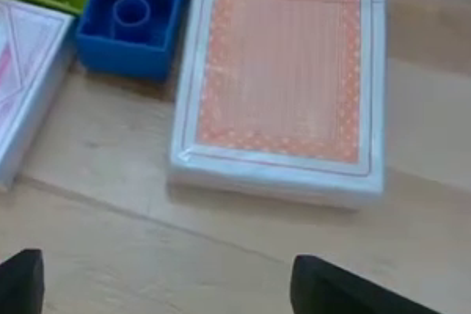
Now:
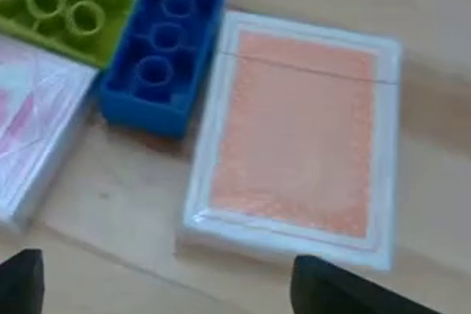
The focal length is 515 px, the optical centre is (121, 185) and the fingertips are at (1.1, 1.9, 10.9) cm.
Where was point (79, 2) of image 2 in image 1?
out of view
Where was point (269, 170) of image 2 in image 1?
[255, 102]
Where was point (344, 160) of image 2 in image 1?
[331, 87]
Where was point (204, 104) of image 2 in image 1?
[185, 41]
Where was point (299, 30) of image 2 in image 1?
out of view
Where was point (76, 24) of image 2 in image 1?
out of view
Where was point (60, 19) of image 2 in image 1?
out of view
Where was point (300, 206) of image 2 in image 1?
[289, 137]
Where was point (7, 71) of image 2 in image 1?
out of view
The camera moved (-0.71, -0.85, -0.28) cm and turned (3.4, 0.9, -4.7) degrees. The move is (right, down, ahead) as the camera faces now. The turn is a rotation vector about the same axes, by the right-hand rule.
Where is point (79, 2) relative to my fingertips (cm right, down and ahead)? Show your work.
Match in image 1: out of view, so can't triangulate
Depth ≈ 19.7 cm
Right of the camera = (x - centre x) × depth / focal length = (79 - 121) × 19.7 / 515 = -1.6 cm
Down from the camera = (y - centre y) × depth / focal length = (2 - 185) × 19.7 / 515 = -7.0 cm
Offset = (right, down, depth) - fingertips = (-1.6, -7.0, 19.7) - (1.1, 1.9, 10.9) = (-2.7, -8.9, 8.8) cm
If I closed now, would that point be between the fingertips? no
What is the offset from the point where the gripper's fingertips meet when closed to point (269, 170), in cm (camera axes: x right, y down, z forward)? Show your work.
Match in image 1: (255, 102)
Lens distortion: small
With the camera's turn undone = (255, 102) rotated by (-3.4, -0.9, 4.7) degrees = (251, 144)
Parallax in y = 144 - 170 = -26 px
Pixels from centre = 144 - 185 = -41 px
Depth = (focal length × move down - pixels from centre × move ahead) / parallax = (515 × (-0.85) - (-41) × (-0.28)) / (-26) = (-437.75 - 11.48) / (-26) = -449.23 / (-26) = 17.3 cm
Right of the camera = (x - centre x) × depth / focal length = (269 - 121) × 17.3 / 515 = 5.0 cm
Down from the camera = (y - centre y) × depth / focal length = (170 - 185) × 17.3 / 515 = -0.5 cm
Offset = (right, down, depth) - fingertips = (5.0, -0.5, 17.3) - (1.1, 1.9, 10.9) = (3.9, -2.4, 6.4) cm
If I closed now, would that point be between the fingertips? no
